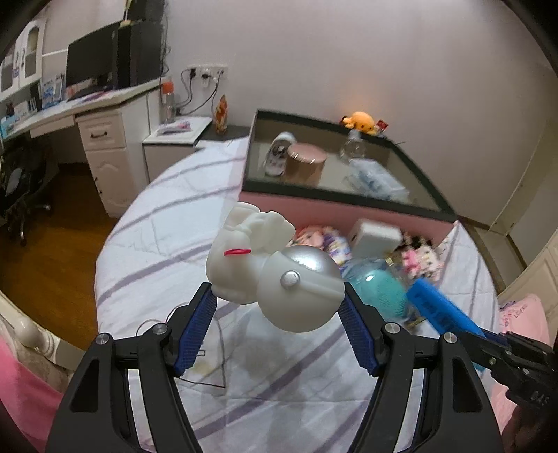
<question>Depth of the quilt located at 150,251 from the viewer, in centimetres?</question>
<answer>17.0 centimetres.</answer>
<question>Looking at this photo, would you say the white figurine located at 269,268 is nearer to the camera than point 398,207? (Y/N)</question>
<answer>Y.</answer>
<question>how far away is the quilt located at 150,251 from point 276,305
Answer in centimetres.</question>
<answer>13.8 centimetres.</answer>
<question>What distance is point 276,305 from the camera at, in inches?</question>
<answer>3.5 inches.</answer>
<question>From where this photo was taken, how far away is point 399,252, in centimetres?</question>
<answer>21.4 centimetres.</answer>
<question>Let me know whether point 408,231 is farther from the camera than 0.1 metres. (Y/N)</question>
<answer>Y.</answer>
